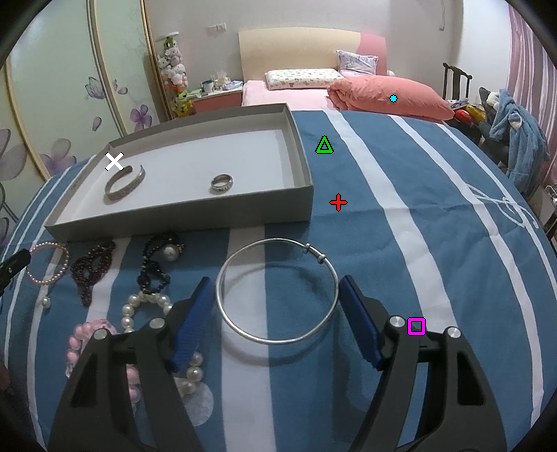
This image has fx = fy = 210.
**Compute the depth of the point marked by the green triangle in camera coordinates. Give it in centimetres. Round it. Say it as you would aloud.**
twenty-five centimetres

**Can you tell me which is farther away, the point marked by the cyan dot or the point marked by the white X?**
the point marked by the cyan dot

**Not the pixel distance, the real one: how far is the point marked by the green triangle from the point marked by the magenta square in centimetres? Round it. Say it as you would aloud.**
twenty-two centimetres

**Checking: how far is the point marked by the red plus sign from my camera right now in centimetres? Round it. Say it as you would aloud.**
eighteen centimetres

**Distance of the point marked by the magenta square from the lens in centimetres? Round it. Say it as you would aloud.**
eleven centimetres

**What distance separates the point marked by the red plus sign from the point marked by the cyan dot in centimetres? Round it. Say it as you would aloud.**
one hundred seven centimetres

